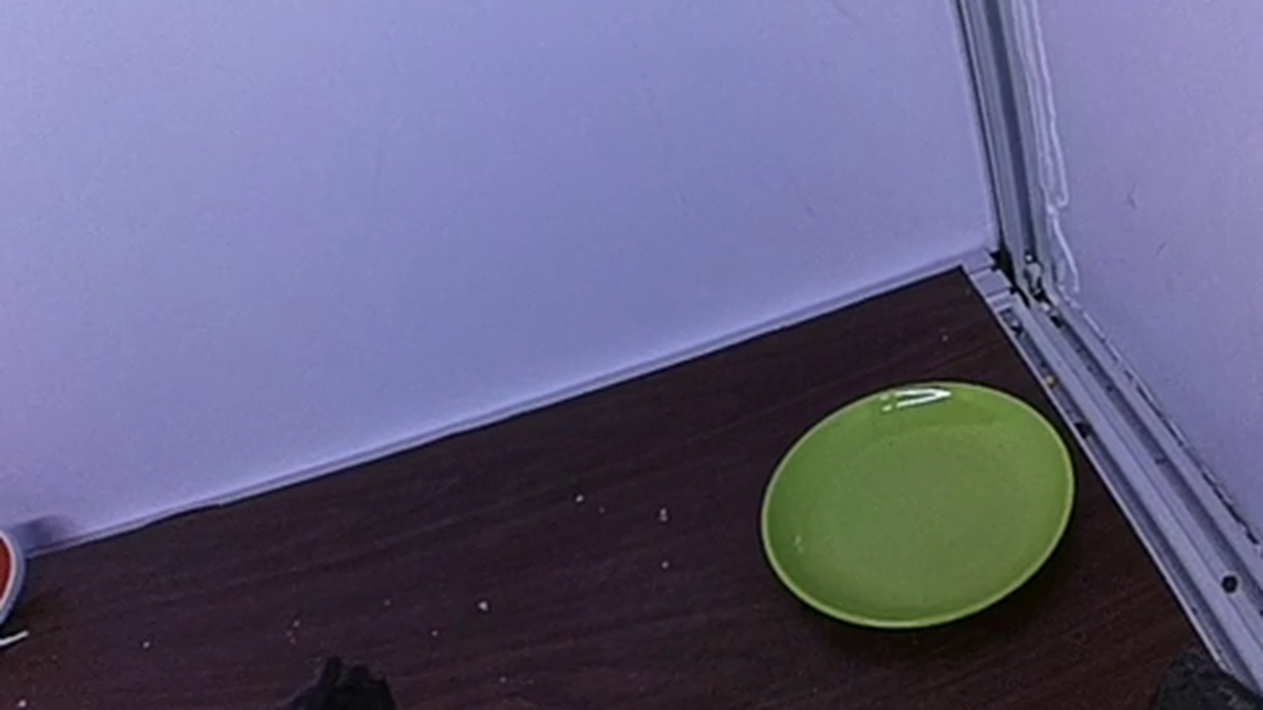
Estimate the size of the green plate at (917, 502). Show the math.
Physical size ≈ 14.8 cm
Edges: (764, 544), (1071, 468)
Size in the image = sqrt((1071 - 764)^2 + (544 - 468)^2) = 316 px
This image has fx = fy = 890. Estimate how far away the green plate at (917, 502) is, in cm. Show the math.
Distance from the camera = focal length * physical size / size in the image = 890 * 14.8 / 316 = 41.7 cm
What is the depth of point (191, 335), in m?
0.531
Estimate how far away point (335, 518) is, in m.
0.531
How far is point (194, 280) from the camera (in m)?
0.513
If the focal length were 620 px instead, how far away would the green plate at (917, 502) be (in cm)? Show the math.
Distance from the camera = focal length * physical size / size in the image = 620 * 14.8 / 316 = 29.0 cm
